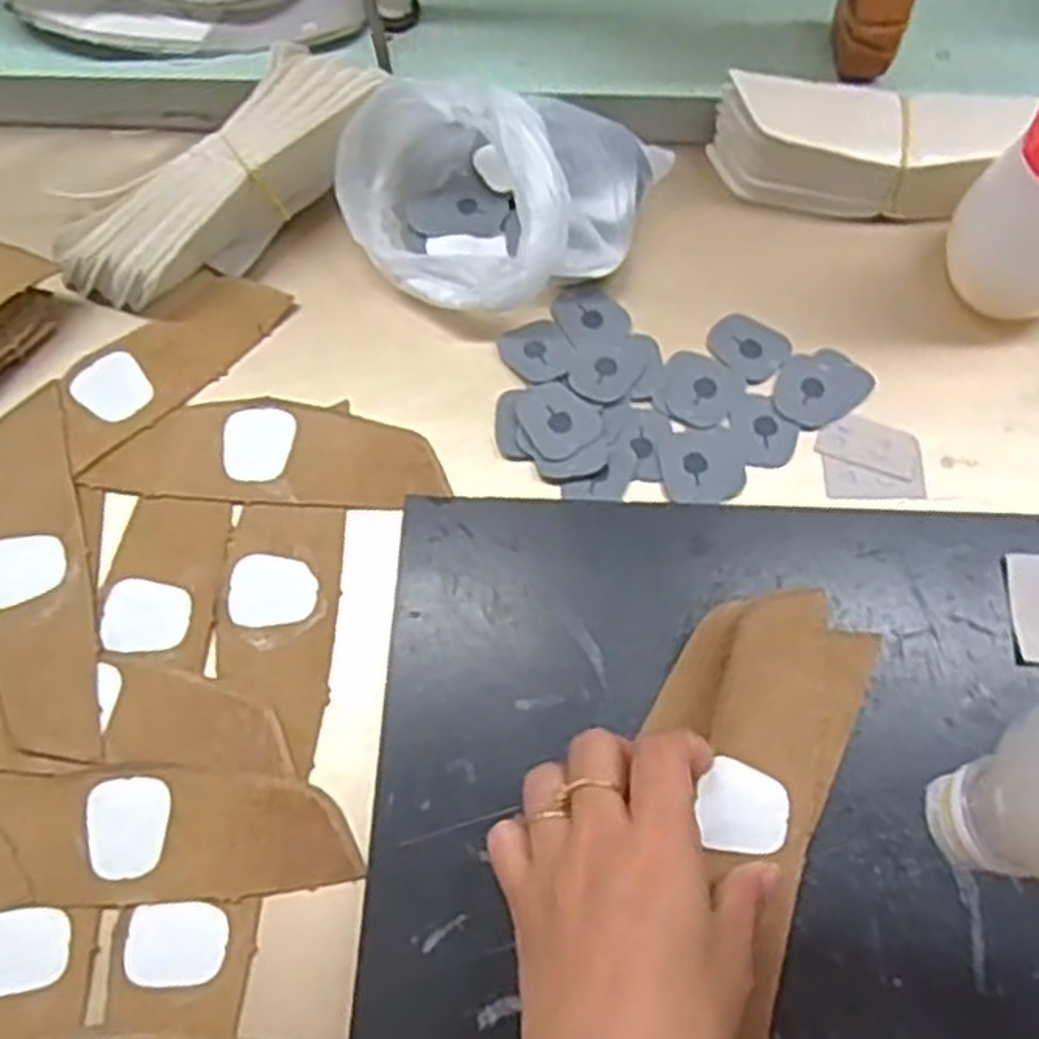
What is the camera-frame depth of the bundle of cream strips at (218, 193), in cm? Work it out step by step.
Edges: (65, 284), (382, 75)
Real size across the view ≈ 19.4 cm
Apparent size = √((382 − 65)² + (284 − 75)²) = 380 px
Focal length ≈ 980 px
Distance = focal length × real size ÷ apparent size = 980 × 19.4 ÷ 380 = 50.0 cm
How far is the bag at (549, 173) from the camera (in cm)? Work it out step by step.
Edges: (334, 164), (673, 164)
Real size across the view ≈ 17.0 cm
Apparent size = 673 − 334 = 339 px
Distance = focal length × real size ÷ apparent size = 980 × 17.0 ÷ 339 = 49.1 cm
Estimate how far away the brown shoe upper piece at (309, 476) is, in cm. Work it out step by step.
Edges: (80, 476), (451, 493)
Real size across the view ≈ 17.9 cm
Apparent size = √((451 − 80)² + (493 − 476)²) = 371 px
Distance = focal length × real size ÷ apparent size = 980 × 17.9 ÷ 371 = 47.3 cm
